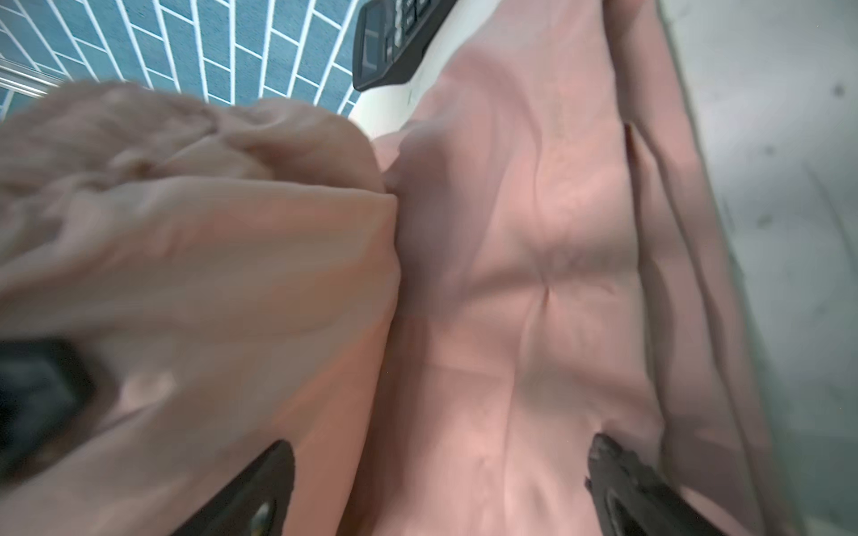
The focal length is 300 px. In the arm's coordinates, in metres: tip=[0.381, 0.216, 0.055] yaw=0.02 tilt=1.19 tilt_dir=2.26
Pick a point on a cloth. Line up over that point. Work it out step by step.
Cloth: at (514, 374)
Spot straight below the gripper: (515, 441)
Gap right in the picture: about -0.001 m
Gap up in the picture: about 0.022 m
Picture right, in the arm's axes = (cos(yaw), sin(yaw)) = (cos(0.02), sin(0.02)) = (1.000, 0.020)
Picture up, in the arm's axes = (-sin(yaw), cos(yaw)) = (-0.020, 1.000)
Move = gap right * picture right + gap up * picture up = -0.001 * (1.000, 0.020) + 0.022 * (-0.020, 1.000) = (-0.001, 0.022) m
Goal = tip + move = (0.381, 0.216) + (-0.001, 0.022) = (0.380, 0.238) m
Distance to move = sqrt((-0.001)^2 + 0.022^2) = 0.022 m
Already lined up (within 0.02 m)? 0.022 >= 0.02, so no
